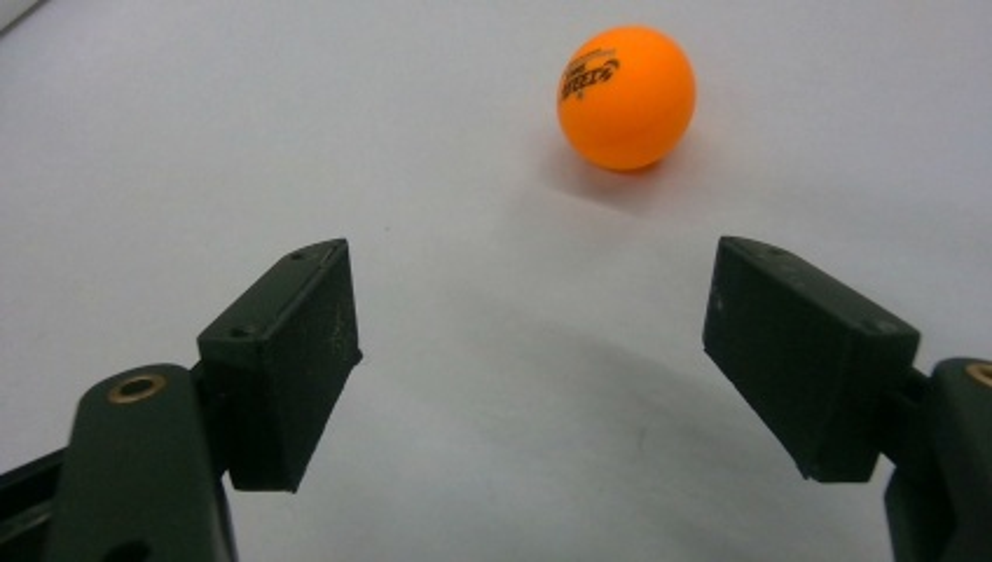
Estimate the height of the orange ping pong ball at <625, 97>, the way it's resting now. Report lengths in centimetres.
Around 3.9cm.
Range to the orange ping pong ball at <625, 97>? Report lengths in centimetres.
Around 13.3cm.
